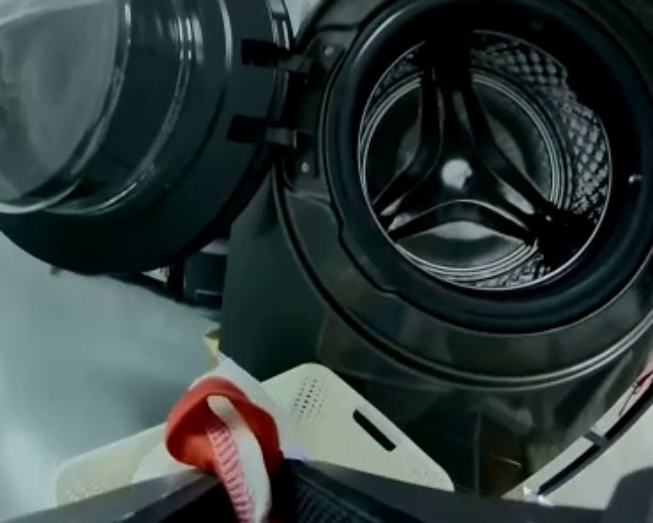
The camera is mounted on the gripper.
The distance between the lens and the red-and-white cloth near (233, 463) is 7 centimeters.
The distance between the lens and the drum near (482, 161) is 63 centimeters.
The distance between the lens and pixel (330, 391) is 35 centimeters.
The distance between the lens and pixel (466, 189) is 67 centimeters.
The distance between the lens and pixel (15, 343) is 32 centimeters.
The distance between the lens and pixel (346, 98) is 29 centimeters.
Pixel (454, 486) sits 35 centimeters from the camera.
